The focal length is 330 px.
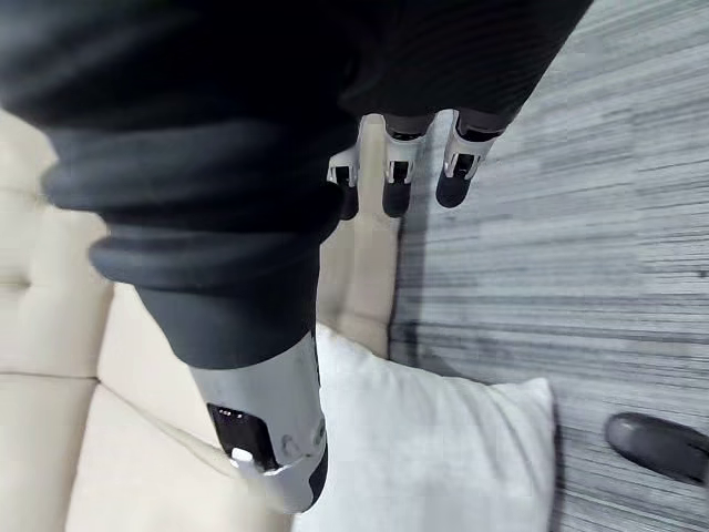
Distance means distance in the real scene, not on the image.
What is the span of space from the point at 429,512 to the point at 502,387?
235mm

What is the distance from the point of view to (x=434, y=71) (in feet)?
0.20

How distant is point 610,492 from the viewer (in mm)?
439

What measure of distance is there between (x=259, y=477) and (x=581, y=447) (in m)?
0.56

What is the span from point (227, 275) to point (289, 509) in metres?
0.07

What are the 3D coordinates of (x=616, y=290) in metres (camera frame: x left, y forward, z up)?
(-0.407, 0.498, -0.017)

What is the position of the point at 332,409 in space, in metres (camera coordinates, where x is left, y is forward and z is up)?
(0.015, 0.407, -0.159)

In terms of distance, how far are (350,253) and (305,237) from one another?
22.52 inches

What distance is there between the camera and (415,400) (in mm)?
441

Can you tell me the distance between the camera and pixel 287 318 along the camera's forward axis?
61mm

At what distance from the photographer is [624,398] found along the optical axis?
1.508 ft

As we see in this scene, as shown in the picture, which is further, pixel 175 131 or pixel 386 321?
pixel 386 321

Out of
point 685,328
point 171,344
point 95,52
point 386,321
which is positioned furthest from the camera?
point 386,321

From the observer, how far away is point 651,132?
51.6cm

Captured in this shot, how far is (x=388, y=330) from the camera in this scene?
0.70 metres

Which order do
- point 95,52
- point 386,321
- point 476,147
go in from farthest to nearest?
point 386,321 → point 476,147 → point 95,52

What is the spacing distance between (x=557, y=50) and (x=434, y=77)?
0.03m

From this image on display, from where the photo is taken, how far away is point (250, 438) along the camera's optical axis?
68 mm

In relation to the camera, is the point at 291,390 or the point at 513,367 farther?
the point at 513,367

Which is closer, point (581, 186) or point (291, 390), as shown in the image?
point (291, 390)

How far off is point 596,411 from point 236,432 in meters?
0.57

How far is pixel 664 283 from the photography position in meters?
0.47

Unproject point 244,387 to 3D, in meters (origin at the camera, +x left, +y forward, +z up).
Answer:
(0.019, 0.062, -0.020)
